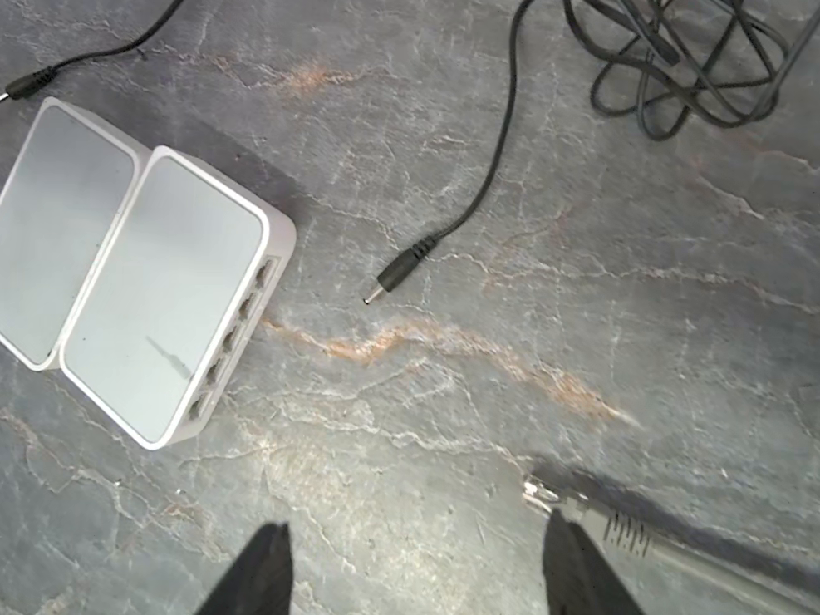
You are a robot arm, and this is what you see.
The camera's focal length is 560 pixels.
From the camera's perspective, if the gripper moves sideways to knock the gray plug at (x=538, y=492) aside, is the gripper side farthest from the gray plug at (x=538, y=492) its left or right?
left
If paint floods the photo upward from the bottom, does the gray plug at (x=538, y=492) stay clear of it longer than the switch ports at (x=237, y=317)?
no
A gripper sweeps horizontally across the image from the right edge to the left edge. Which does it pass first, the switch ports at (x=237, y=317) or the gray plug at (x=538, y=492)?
the gray plug
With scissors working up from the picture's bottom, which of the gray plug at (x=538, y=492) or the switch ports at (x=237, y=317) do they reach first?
the gray plug
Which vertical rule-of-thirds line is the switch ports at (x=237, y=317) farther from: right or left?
right
